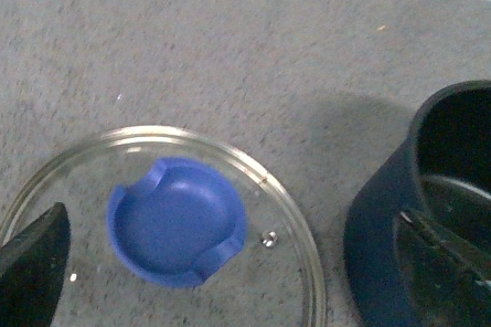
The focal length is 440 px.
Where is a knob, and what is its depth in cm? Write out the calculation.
Position in the image: (179, 220)
Endpoints: (146, 176), (210, 275)
Size in pixels = √((210 − 146)² + (275 − 176)²) = 118 px
True size ≈ 5.1 cm
Depth = focal length × true size / size in pixels = 440 × 5.1 / 118 = 19.0 cm
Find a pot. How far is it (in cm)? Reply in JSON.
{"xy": [459, 223], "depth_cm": 27.9}
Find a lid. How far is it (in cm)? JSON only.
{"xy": [168, 301], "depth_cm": 21.4}
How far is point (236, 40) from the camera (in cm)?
36.5
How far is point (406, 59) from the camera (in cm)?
39.2
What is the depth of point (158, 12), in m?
0.371
